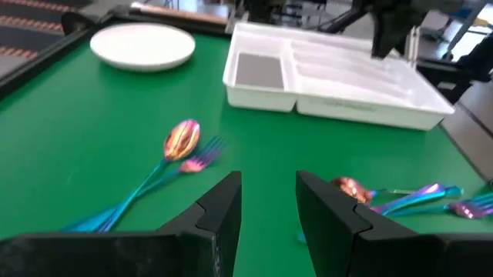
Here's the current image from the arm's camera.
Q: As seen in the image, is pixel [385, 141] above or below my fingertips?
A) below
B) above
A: B) above
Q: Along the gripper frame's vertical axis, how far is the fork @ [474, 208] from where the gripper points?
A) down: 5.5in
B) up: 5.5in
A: A) down: 5.5in
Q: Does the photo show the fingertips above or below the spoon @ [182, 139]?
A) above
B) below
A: B) below
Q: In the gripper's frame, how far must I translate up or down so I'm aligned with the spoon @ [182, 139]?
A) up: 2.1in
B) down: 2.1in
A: B) down: 2.1in
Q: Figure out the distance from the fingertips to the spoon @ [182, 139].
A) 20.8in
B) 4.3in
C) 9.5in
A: C) 9.5in
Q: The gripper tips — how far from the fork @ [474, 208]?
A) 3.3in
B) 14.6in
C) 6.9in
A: B) 14.6in
